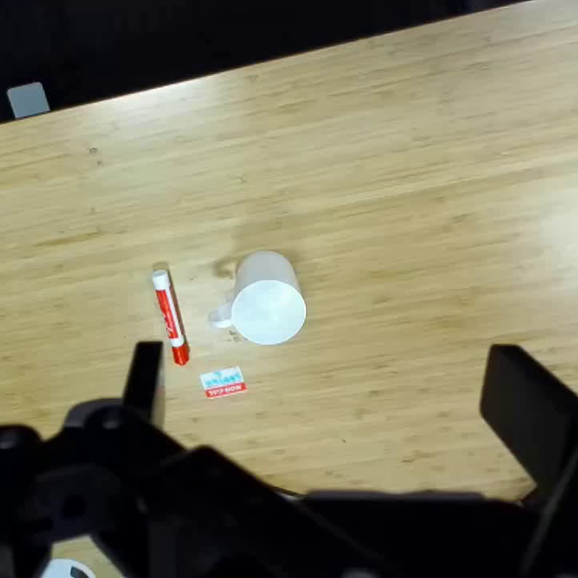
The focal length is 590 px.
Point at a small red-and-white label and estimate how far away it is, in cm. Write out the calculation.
Position in the image: (224, 382)
Opposite edges: (202, 387), (243, 378)
Apparent span = √((243 - 202)² + (387 - 378)²) = 42 px
Real span ≈ 5.2 cm
Distance = focal length · real span / apparent span = 590 · 5.2 / 42 = 73.0 cm
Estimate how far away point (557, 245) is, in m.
0.617
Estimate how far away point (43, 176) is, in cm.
60.7
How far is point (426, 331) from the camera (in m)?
0.675
